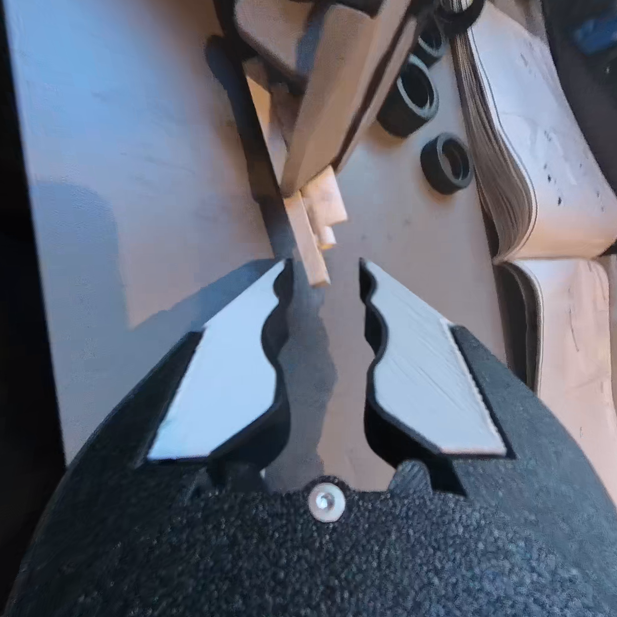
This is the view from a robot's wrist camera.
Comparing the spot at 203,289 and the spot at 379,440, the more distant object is the spot at 203,289.
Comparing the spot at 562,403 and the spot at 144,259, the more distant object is the spot at 562,403.
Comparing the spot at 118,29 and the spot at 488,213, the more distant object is the spot at 488,213.
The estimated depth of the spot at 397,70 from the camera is 15 centimeters.
